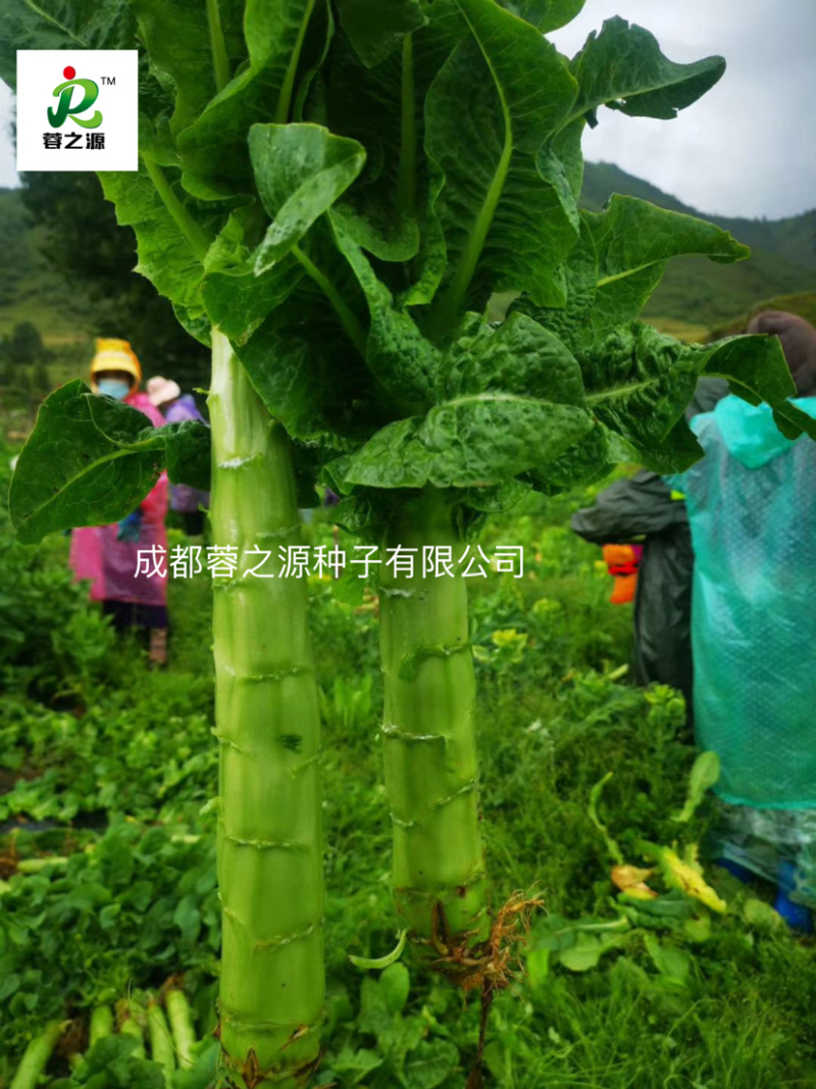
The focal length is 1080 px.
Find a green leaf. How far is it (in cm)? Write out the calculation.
Position in the image: (485, 415)
Edges: (347, 483), (573, 360)
Size in the image = √((573 - 347)² + (483 - 360)²) = 257 px
True size ≈ 16.4 cm
Depth = focal length × true size / size in the image = 1080 × 16.4 / 257 = 68.9 cm
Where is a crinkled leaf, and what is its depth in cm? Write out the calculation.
Position in the image: (392, 140)
Edges: (401, 288), (438, 0)
Size in the image = √((438 - 401)² + (288 - 0)²) = 290 px
True size ≈ 20.0 cm
Depth = focal length × true size / size in the image = 1080 × 20.0 / 290 = 74.5 cm
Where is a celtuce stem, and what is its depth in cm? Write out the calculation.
Position in the image: (432, 733)
Edges: (422, 494), (442, 952)
Size in the image = √((442 - 422)² + (952 - 494)²) = 458 px
True size ≈ 35.8 cm
Depth = focal length × true size / size in the image = 1080 × 35.8 / 458 = 84.4 cm
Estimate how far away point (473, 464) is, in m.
0.67
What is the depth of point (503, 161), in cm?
73.1
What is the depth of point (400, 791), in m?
0.85
